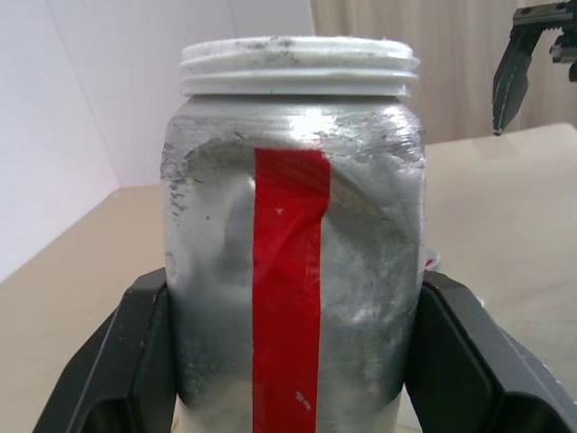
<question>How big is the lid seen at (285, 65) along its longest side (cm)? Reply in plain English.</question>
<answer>Along its longest axis, the lid seen at (285, 65) measures 3.9 cm.</answer>
